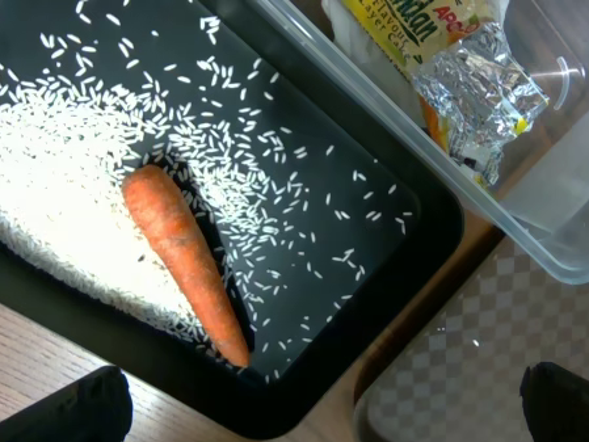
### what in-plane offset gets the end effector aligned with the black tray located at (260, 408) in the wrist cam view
Roughly 1.6 in to the left and 6.1 in down.

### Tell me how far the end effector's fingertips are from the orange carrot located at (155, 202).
Around 6.2 in to the orange carrot located at (155, 202).

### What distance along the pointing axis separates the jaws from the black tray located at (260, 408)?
5.2 in.

